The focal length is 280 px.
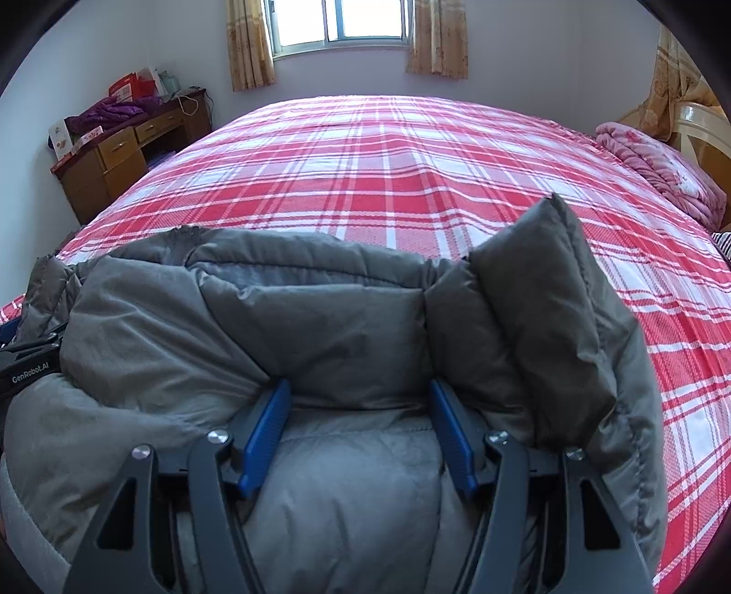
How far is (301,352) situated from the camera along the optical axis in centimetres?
10.6

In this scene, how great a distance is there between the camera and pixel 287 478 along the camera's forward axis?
75 mm

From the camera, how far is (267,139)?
1.407 feet

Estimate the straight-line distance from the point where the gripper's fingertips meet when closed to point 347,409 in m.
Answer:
0.02

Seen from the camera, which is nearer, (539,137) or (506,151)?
(506,151)

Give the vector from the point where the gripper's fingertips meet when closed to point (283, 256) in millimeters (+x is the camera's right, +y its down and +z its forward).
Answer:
(-36, -63, 0)

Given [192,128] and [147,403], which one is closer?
[147,403]

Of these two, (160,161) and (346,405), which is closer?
(346,405)

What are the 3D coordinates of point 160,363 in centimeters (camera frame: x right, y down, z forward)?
(-8.2, 2.2, 9.6)

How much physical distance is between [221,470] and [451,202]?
0.25 m

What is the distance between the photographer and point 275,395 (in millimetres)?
94

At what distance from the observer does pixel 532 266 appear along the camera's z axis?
82 mm

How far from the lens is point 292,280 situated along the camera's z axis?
12.3 cm

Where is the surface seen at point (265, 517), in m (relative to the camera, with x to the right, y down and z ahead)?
(-0.026, 0.058, 0.060)

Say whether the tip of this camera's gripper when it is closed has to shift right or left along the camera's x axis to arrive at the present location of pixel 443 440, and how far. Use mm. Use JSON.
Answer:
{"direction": "right", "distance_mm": 29}

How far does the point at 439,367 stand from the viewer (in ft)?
0.35

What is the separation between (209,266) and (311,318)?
69 mm

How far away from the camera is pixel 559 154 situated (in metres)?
0.40

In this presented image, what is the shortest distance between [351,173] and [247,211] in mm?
120

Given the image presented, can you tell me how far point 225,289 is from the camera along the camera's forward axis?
0.11 meters

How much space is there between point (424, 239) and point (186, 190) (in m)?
0.32

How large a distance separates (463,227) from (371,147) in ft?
0.73

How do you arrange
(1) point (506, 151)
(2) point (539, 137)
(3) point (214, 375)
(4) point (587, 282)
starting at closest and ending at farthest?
(4) point (587, 282), (3) point (214, 375), (1) point (506, 151), (2) point (539, 137)

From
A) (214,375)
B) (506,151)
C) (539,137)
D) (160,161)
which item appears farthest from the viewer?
(160,161)

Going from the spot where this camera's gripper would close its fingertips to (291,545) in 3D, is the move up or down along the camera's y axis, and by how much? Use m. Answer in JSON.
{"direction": "down", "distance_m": 0.029}

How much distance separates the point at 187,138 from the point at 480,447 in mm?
2188

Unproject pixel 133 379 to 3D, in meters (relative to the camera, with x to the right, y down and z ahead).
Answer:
(-0.097, 0.029, 0.090)
